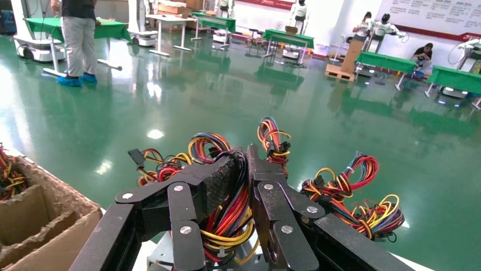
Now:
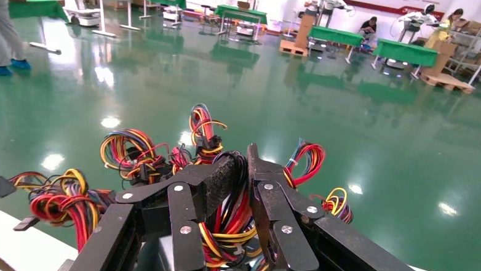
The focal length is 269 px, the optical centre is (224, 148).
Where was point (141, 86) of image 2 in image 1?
[190, 102]
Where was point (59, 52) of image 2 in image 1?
[120, 68]
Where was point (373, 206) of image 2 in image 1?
[421, 240]
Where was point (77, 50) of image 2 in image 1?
[134, 67]
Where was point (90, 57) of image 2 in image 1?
[144, 74]
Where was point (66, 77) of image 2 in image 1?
[124, 90]
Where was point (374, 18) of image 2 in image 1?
[430, 44]
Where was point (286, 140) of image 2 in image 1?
[327, 162]
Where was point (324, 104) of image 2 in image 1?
[370, 130]
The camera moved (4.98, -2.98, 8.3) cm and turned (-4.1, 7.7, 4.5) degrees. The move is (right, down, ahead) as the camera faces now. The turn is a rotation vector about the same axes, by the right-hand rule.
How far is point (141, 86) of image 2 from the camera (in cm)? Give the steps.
Same point in image 1: (190, 102)
Lens distortion: small
Without the rotation = (190, 102) rotated by (4.1, -7.7, -4.5) degrees = (147, 85)
Parallax in x = 147 - 141 = 6 px, too small to triangulate
Depth ≈ 312.0 cm
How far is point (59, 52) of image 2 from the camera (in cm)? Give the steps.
Same point in image 1: (120, 68)
Lens distortion: small
Without the rotation = (120, 68) rotated by (4.1, -7.7, -4.5) degrees = (65, 51)
Parallax in x = 65 - 59 = 6 px, too small to triangulate
Depth ≈ 363.3 cm
